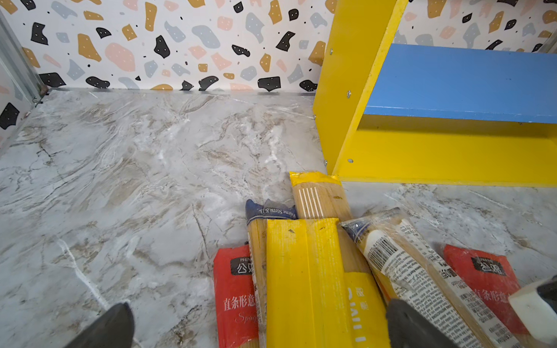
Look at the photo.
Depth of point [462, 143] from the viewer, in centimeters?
about 54.6 cm

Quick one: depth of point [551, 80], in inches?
about 18.0 in

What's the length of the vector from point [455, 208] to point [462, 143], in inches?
about 6.6 in

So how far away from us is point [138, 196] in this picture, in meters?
about 0.387 m

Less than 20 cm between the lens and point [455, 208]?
no

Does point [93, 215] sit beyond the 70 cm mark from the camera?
no

